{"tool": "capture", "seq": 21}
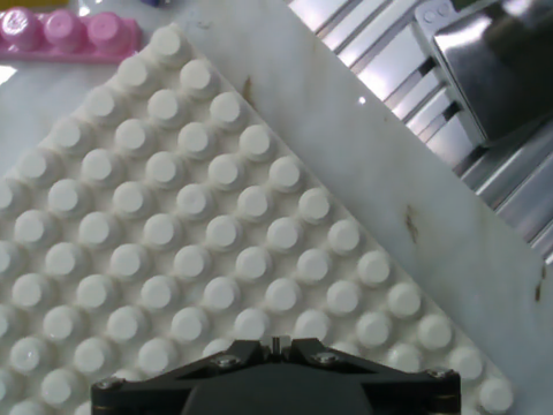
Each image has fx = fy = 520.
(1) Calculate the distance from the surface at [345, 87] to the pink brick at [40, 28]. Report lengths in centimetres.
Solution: 23.2
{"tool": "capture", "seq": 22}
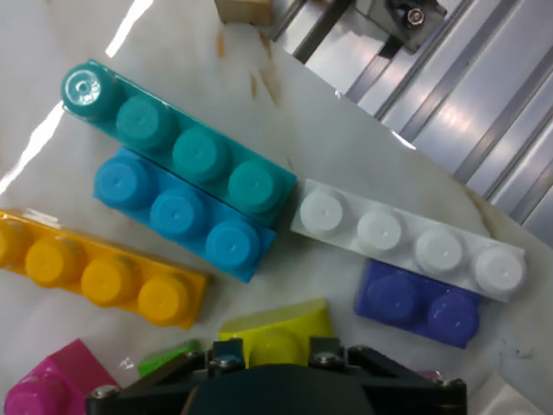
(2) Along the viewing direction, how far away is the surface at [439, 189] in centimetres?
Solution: 30.5
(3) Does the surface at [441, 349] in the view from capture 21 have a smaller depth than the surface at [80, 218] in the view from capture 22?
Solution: no
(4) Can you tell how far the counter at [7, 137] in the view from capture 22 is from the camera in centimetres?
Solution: 31.7
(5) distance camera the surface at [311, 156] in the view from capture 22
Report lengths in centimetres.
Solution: 30.9
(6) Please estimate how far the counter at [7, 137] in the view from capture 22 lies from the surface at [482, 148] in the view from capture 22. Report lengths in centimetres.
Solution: 28.3
